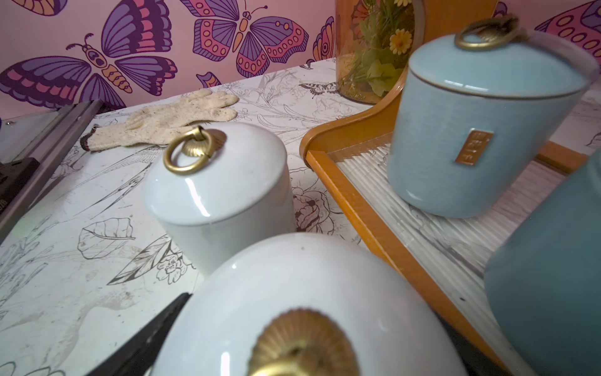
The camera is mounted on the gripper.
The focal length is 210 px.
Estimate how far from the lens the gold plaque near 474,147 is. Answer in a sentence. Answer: Relative to the camera, the gold plaque near 474,147 sits at a depth of 4.3 in.
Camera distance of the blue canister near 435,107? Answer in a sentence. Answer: The image puts the blue canister near 435,107 at a depth of 4.5 in.
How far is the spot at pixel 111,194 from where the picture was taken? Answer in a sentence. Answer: The z-distance from the camera to the spot at pixel 111,194 is 8.9 in.
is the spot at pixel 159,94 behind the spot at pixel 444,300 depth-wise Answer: Yes.
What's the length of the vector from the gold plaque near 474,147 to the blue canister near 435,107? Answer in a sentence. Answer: The direct distance between the gold plaque near 474,147 and the blue canister near 435,107 works out to 1.1 in.
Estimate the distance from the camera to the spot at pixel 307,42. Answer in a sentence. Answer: Relative to the camera, the spot at pixel 307,42 sits at a depth of 20.7 in.
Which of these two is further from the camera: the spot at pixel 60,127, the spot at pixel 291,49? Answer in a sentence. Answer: Ranking the spot at pixel 60,127 and the spot at pixel 291,49 by depth, the farther comes out as the spot at pixel 291,49.
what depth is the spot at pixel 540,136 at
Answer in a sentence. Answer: From the viewpoint of this photo, the spot at pixel 540,136 is 4.1 in away.
